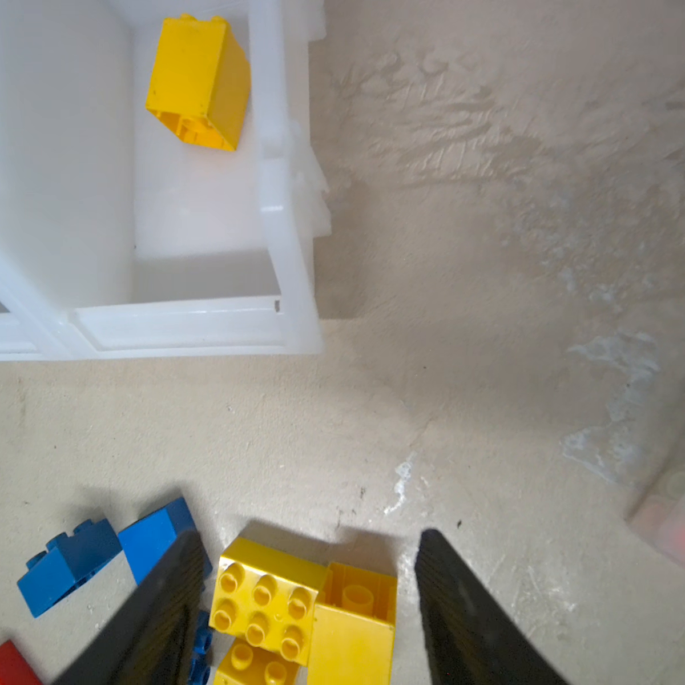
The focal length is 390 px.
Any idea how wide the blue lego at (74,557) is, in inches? 1.0 in
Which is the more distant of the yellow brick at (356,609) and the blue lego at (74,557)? the blue lego
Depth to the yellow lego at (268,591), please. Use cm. 16.9 cm
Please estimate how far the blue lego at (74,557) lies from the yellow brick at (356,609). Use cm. 13.9 cm
